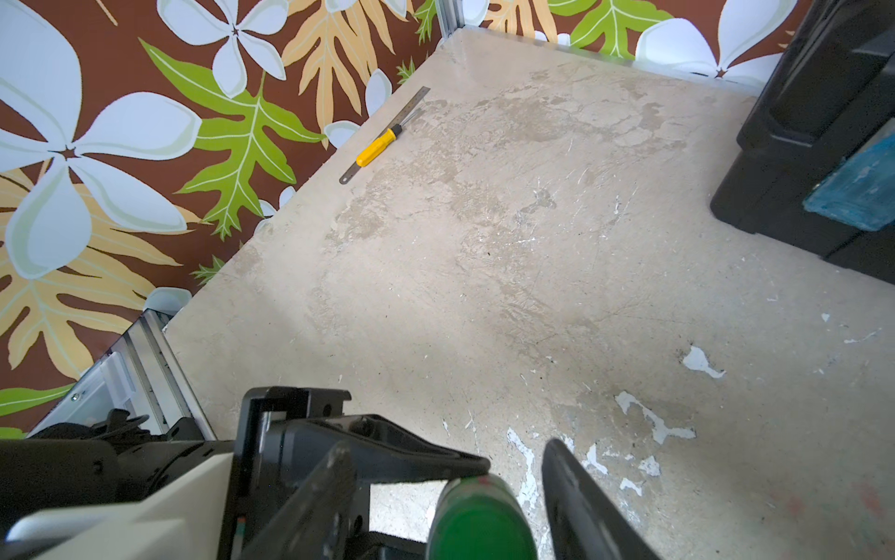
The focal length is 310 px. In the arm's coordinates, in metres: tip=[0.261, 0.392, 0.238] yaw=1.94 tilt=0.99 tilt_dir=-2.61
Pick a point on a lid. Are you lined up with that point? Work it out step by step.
Lid: pixel (484, 518)
Going straight down, the gripper lands at: (469, 461)
Error right in the image ≈ 0.009 m
Error up in the image ≈ -0.014 m
Image right, in the arm's axes = (cos(yaw), sin(yaw)) = (cos(1.94), sin(1.94)) = (-0.361, 0.933)
Image up, in the arm's axes = (-sin(yaw), cos(yaw)) = (-0.933, -0.361)
Move = error right × image right + error up × image up = 0.009 × (-0.361, 0.933) + (-0.014) × (-0.933, -0.361) = (0.010, 0.013) m
New position = tip + move = (0.261, 0.392) + (0.010, 0.013) = (0.271, 0.405) m
Length of the move = √(0.010² + 0.013²) = 0.016 m
Lined up (within 0.02 m)? 0.016 < 0.02, so yes
